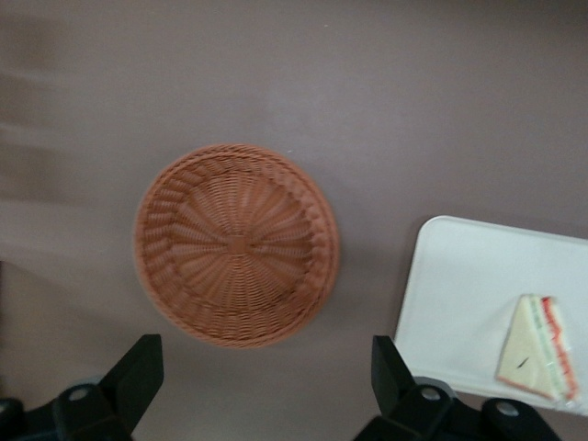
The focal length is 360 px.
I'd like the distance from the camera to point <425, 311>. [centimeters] 54.6
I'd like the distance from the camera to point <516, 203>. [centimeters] 51.5
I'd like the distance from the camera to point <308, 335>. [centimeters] 56.7
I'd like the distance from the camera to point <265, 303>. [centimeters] 55.0
